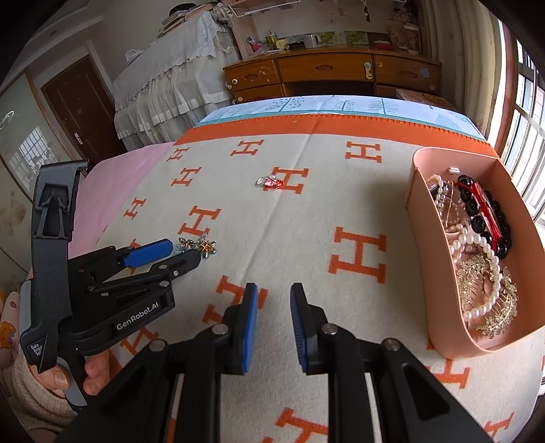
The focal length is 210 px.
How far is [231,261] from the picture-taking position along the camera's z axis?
0.611ft

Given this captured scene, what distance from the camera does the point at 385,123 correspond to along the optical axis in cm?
26.6

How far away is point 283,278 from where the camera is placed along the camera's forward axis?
163 mm

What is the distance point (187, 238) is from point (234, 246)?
0.212 feet

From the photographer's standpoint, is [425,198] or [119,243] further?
[119,243]

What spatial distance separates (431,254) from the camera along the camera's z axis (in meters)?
0.115

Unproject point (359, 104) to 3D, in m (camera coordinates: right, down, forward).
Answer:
(0.172, -0.262, 0.331)

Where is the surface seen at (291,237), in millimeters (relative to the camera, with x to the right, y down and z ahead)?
(16, 2, 185)

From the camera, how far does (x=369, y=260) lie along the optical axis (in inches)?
6.00

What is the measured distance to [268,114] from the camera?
377mm

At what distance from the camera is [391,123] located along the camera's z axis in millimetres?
264

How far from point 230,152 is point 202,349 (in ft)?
1.004

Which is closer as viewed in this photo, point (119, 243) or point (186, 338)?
point (186, 338)

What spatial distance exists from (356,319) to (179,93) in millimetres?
1544

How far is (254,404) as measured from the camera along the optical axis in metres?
0.109

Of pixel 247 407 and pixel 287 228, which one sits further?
pixel 287 228

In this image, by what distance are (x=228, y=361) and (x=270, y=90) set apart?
1259 millimetres

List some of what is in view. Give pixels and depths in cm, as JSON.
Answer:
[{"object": "pink tray", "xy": [416, 217], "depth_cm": 14.5}]
